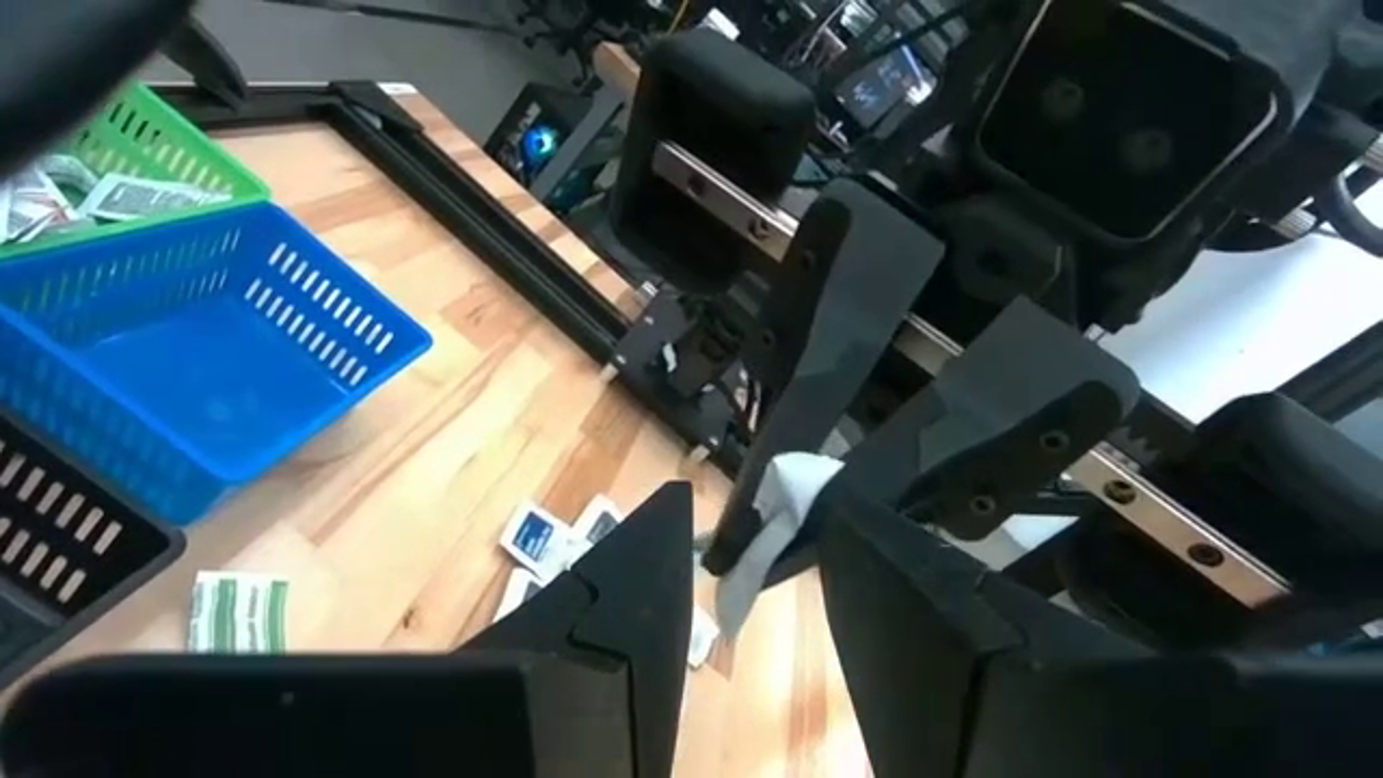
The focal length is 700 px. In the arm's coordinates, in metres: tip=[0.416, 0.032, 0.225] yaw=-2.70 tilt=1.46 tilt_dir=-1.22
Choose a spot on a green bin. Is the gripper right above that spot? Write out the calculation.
Green bin: pixel (137, 141)
Spot straight below the gripper: below the picture
Gap right in the picture ~ -0.244 m
Gap up in the picture ~ 0.288 m
Picture right, in the arm's axes = (cos(yaw), sin(yaw)) = (cos(-2.70), sin(-2.70)) = (-0.904, -0.427)
Picture up, in the arm's axes = (-sin(yaw), cos(yaw)) = (0.427, -0.904)
Move = gap right * picture right + gap up * picture up = -0.244 * (-0.904, -0.427) + 0.288 * (0.427, -0.904) = (0.344, -0.156) m
New position = tip + move = (0.416, 0.032) + (0.344, -0.156) = (0.760, -0.124) m
Distance to move = sqrt(0.344**2 + (-0.156)**2) = 0.378 m
Lined up (within 0.02 m)? 0.378 >= 0.02, so no
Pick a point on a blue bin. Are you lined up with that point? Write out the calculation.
Blue bin: pixel (199, 336)
Spot straight below the gripper: below the picture
Gap right in the picture ~ -0.159 m
Gap up in the picture ~ 0.229 m
Picture right, in the arm's axes = (cos(yaw), sin(yaw)) = (cos(-2.70), sin(-2.70)) = (-0.904, -0.427)
Picture up, in the arm's axes = (-sin(yaw), cos(yaw)) = (0.427, -0.904)
Move = gap right * picture right + gap up * picture up = -0.159 * (-0.904, -0.427) + 0.229 * (0.427, -0.904) = (0.242, -0.139) m
New position = tip + move = (0.416, 0.032) + (0.242, -0.139) = (0.658, -0.107) m
Distance to move = sqrt(0.242**2 + (-0.139)**2) = 0.279 m
Lined up (within 0.02 m)? 0.279 >= 0.02, so no
